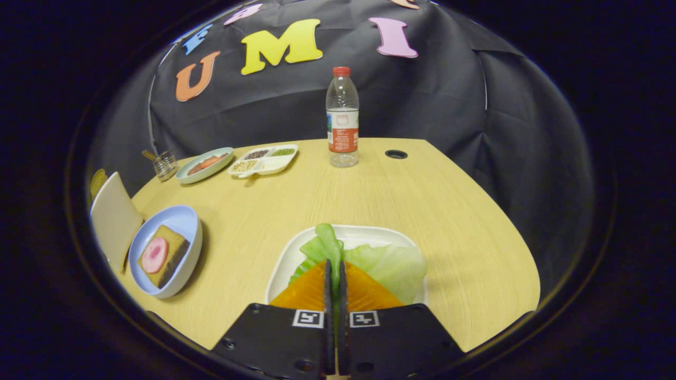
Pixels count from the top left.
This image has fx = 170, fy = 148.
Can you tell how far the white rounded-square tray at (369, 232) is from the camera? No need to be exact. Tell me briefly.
Somewhere near 18 centimetres.

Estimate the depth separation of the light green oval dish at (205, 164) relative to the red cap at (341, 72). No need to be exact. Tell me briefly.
Estimated 16 centimetres.

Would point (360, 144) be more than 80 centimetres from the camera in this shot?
No.

